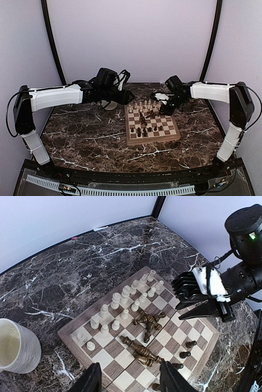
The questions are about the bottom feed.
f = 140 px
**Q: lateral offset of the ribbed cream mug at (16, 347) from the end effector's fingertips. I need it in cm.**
24.0 left

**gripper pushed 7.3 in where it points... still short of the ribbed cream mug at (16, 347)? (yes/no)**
no

